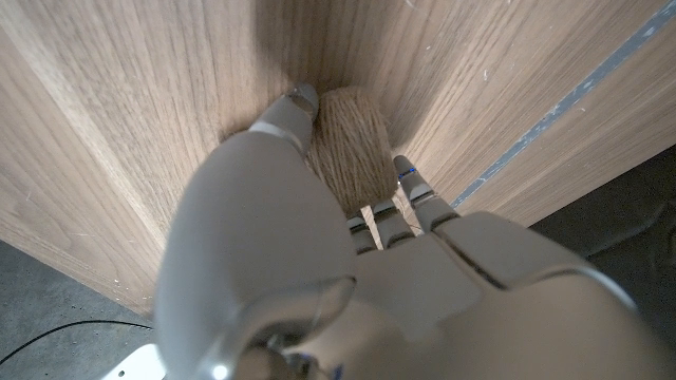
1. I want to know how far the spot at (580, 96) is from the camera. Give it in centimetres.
20.3 cm
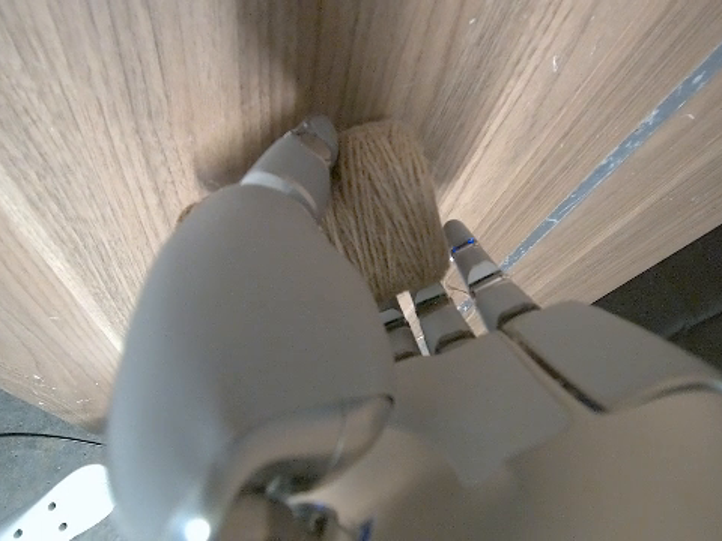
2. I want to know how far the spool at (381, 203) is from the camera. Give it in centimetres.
12.1 cm
